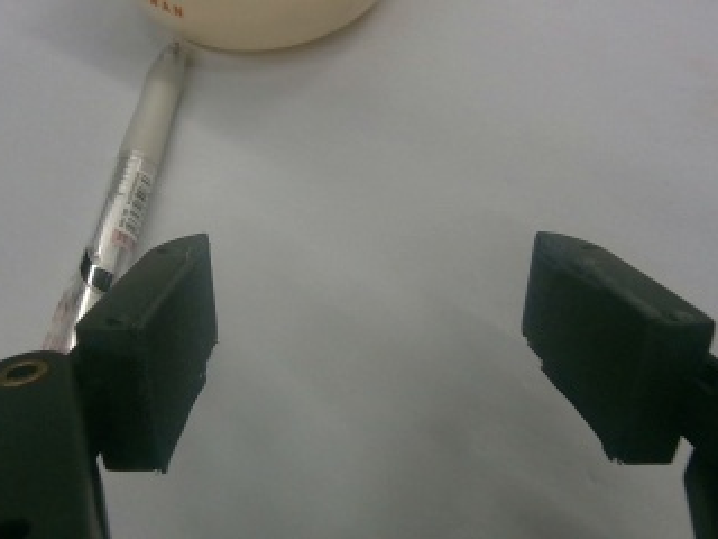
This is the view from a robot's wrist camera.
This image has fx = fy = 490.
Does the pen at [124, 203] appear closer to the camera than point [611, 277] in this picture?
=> nope
